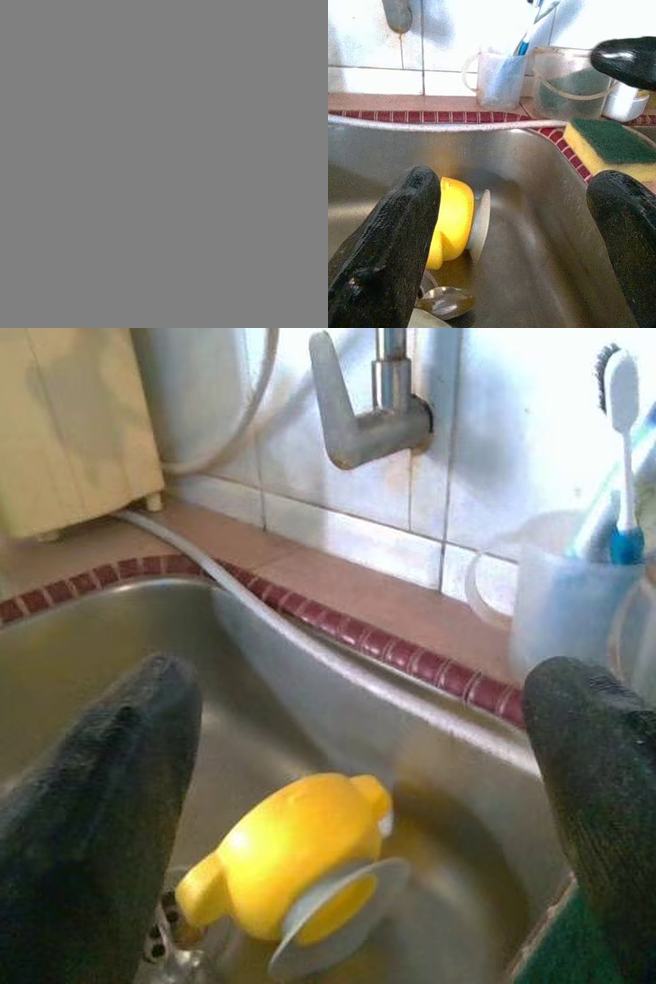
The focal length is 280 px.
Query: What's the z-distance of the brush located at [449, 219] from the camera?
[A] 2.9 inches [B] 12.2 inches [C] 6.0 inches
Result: B
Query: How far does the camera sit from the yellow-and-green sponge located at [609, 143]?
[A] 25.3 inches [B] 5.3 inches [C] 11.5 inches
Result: C
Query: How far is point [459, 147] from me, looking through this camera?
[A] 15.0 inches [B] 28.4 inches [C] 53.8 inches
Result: A
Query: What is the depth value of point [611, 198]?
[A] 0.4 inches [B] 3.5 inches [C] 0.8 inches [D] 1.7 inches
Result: B
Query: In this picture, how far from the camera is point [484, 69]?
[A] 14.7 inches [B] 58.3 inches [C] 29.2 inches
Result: A
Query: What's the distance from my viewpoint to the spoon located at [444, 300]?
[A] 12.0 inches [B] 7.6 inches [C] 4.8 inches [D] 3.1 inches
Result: A
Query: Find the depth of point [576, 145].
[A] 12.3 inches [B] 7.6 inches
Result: A
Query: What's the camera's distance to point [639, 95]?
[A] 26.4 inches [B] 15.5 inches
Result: B
